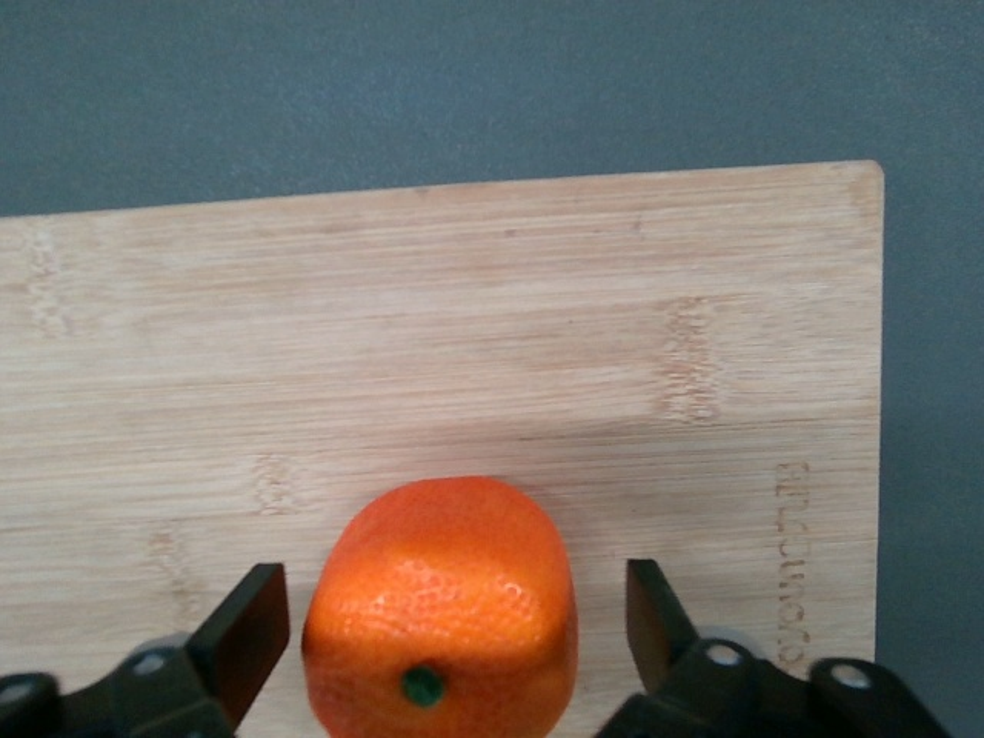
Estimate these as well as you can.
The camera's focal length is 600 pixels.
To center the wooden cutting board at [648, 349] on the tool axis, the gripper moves 2.1 inches right and 2.7 inches up.
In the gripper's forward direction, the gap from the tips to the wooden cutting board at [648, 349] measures 0.5 inches.
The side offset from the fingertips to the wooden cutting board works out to 2.1 inches right.
